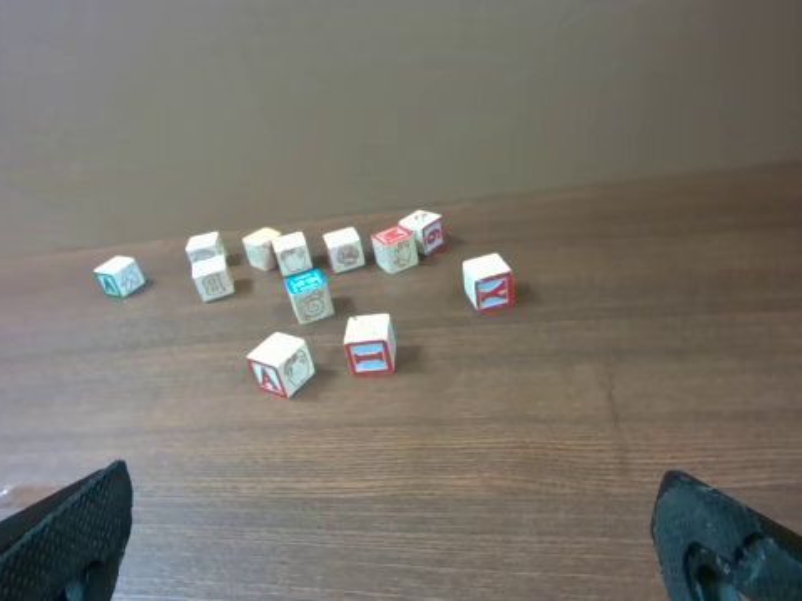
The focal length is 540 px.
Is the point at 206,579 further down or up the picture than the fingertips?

In the picture, the point at 206,579 appears further down.

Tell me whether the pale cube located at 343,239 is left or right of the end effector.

The pale cube located at 343,239? left.

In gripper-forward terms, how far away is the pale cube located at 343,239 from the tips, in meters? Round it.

About 0.40 meters along the axis.

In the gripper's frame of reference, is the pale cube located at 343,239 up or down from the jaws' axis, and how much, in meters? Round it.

It's 0.09 meters down in the gripper's frame.

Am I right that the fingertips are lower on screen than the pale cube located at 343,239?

Yes.

